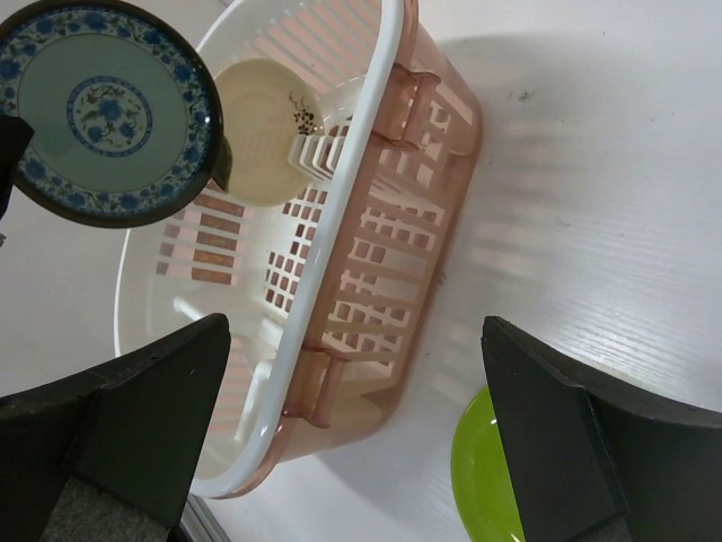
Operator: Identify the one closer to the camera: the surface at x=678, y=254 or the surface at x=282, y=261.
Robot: surface at x=678, y=254
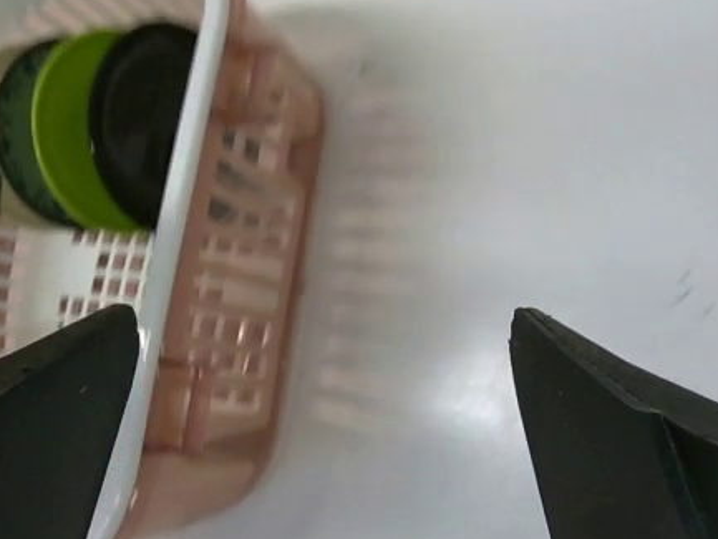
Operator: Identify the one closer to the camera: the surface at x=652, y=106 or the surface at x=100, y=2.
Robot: surface at x=652, y=106
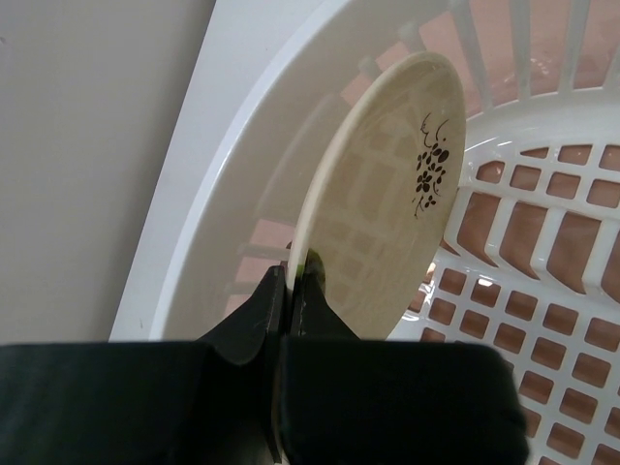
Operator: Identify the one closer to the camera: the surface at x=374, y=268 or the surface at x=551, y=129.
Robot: surface at x=374, y=268
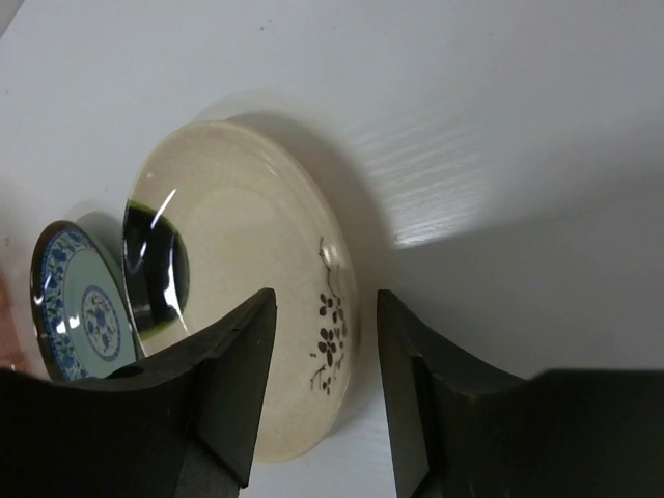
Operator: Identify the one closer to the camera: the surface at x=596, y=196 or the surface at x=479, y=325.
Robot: surface at x=596, y=196
